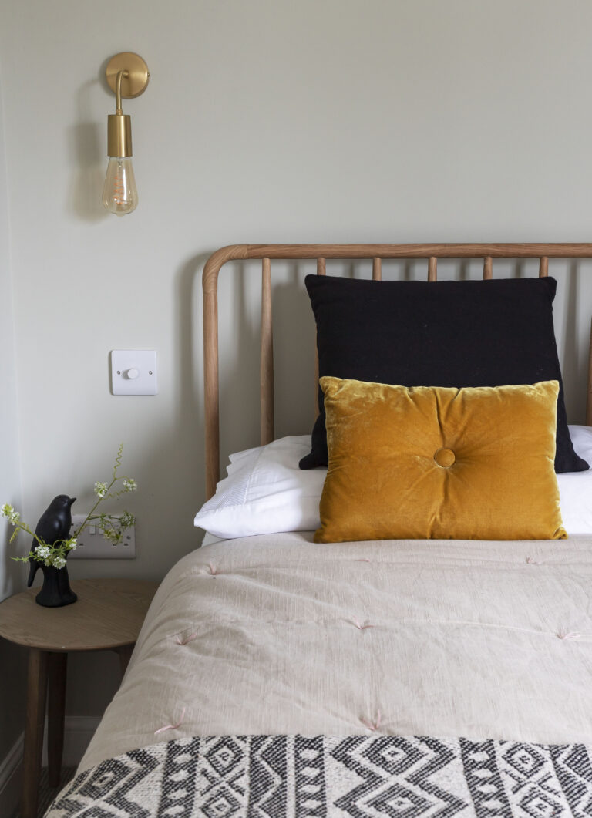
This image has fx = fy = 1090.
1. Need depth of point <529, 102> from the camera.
~2.10 meters.
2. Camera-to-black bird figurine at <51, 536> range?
~2.03 meters.
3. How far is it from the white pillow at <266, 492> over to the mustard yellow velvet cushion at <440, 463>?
~0.30 meters.
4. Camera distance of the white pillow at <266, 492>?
~1.85 meters.
